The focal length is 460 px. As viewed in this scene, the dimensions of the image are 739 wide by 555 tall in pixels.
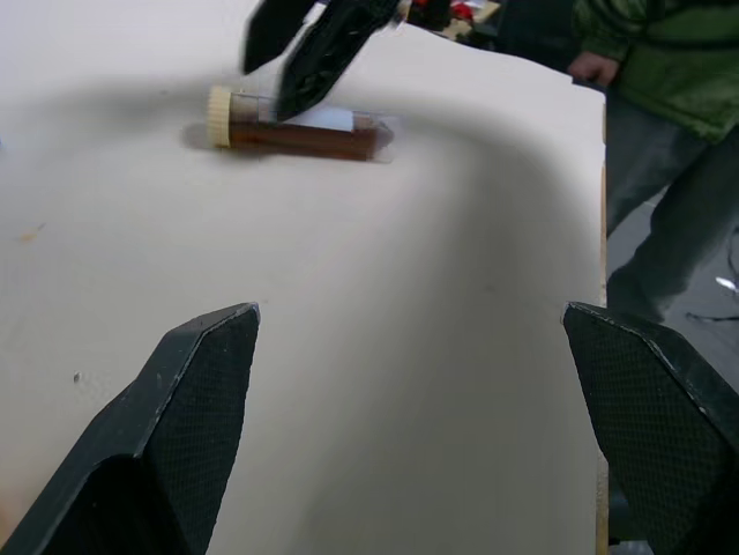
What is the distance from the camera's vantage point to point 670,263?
94.8cm

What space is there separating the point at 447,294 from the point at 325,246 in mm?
62

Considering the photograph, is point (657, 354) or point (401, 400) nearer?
point (657, 354)

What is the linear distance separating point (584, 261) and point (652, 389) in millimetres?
192

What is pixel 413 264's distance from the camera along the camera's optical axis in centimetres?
22.0

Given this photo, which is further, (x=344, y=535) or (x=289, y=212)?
(x=289, y=212)

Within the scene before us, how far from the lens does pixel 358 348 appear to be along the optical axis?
0.577 ft

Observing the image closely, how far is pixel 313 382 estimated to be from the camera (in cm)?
16.1

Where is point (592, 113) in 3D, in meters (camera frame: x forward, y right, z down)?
(0.444, 0.216, -0.161)

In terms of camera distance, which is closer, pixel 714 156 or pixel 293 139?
pixel 293 139

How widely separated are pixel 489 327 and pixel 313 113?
16.7 centimetres

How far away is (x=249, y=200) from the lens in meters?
0.239

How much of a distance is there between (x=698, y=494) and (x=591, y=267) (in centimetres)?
20.0

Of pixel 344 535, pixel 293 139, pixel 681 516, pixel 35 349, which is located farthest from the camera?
pixel 293 139

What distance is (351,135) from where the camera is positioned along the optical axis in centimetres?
27.9

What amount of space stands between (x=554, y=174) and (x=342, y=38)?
0.177 meters

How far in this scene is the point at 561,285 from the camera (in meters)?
0.227

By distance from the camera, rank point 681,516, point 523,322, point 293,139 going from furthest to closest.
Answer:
point 293,139 → point 523,322 → point 681,516

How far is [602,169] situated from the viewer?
13.54 inches

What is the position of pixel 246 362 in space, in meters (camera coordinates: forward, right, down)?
(0.093, -0.025, 0.017)

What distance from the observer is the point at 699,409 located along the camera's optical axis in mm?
61

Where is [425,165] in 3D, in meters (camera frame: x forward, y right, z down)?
(0.299, 0.035, -0.074)

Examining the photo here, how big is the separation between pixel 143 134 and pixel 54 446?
203 mm
